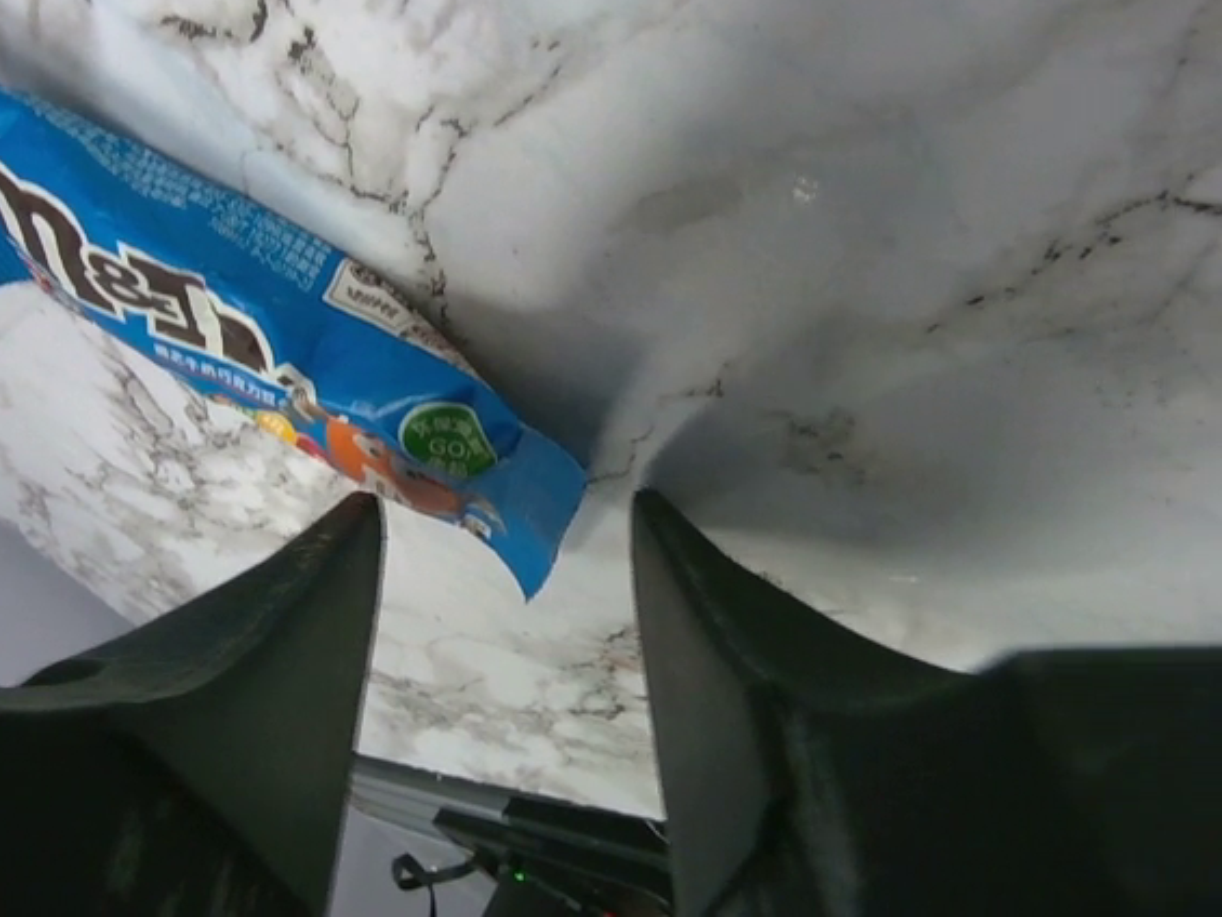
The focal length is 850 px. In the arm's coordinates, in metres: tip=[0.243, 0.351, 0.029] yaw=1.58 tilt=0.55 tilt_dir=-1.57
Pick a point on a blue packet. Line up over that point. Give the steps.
Blue packet: at (262, 316)
Spot straight below the gripper: (505, 514)
Error right in the image ≈ -0.039 m
Error up in the image ≈ 0.034 m
Image right, in the arm's axes = (cos(yaw), sin(yaw)) = (cos(1.58), sin(1.58)) = (-0.009, 1.000)
Image up, in the arm's axes = (-sin(yaw), cos(yaw)) = (-1.000, -0.009)
Move = error right * image right + error up * image up = -0.039 * (-0.009, 1.000) + 0.034 * (-1.000, -0.009) = (-0.034, -0.039) m
Target = tip + move = (0.243, 0.351) + (-0.034, -0.039) = (0.209, 0.312) m
Length of the move = sqrt((-0.034)^2 + (-0.039)^2) = 0.052 m
Lined up before moving (within 0.02 m)? 0.052 >= 0.02, so no
